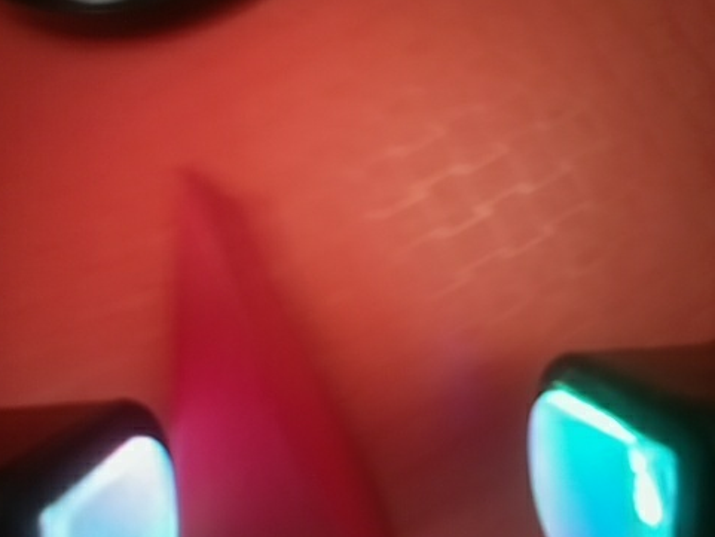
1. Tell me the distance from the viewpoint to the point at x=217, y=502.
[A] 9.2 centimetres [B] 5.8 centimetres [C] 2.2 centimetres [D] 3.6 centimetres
A
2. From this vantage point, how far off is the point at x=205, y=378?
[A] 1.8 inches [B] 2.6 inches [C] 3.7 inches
C
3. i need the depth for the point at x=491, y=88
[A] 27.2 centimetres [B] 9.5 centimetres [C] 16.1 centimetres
B
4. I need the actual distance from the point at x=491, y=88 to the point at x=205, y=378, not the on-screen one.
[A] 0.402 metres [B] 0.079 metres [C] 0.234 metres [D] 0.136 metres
B
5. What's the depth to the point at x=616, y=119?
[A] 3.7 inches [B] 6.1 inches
A
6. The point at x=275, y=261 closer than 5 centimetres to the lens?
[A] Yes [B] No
B
